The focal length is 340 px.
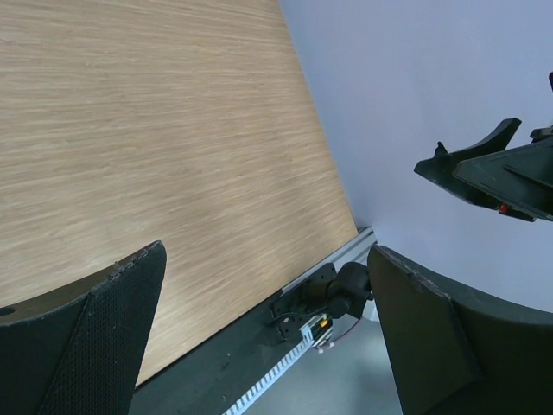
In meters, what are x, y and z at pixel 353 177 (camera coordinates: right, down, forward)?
(0.198, -0.082, 0.878)

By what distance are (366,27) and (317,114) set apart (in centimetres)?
21.6

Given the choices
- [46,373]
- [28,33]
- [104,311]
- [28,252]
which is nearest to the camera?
[46,373]

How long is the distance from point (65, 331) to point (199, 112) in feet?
1.803

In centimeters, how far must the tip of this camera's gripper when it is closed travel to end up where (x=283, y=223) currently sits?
52.1

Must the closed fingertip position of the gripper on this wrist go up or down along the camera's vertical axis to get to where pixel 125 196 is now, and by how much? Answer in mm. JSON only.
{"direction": "up", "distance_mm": 36}

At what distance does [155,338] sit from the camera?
456 millimetres

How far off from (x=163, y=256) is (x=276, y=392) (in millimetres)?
518

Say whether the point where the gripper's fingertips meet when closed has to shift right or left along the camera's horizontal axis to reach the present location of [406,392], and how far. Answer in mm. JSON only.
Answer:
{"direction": "right", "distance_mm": 45}

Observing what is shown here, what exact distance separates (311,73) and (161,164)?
51.9 centimetres

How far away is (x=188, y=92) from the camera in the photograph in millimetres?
576

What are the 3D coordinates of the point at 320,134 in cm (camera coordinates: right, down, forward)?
(10.5, -18.1, 81.9)

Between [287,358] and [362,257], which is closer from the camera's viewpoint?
[287,358]

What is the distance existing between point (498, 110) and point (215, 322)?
2.095 ft

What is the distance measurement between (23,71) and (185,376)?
1.463 ft

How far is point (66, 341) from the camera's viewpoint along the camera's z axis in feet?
0.248

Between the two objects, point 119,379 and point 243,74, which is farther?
point 243,74

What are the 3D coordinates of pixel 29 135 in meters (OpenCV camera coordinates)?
(-0.297, -0.089, 0.402)

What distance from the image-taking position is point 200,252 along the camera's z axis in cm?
52.9

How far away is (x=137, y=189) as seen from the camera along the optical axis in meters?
0.481

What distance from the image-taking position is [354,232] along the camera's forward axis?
2.744ft

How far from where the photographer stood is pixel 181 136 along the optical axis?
549 mm

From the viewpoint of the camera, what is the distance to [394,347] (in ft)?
0.393

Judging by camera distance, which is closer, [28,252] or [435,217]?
[28,252]

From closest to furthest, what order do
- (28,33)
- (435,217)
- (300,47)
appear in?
(28,33)
(435,217)
(300,47)

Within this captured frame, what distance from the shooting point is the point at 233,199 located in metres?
0.597

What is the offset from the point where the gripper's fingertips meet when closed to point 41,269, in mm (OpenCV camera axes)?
(-266, 50, 235)
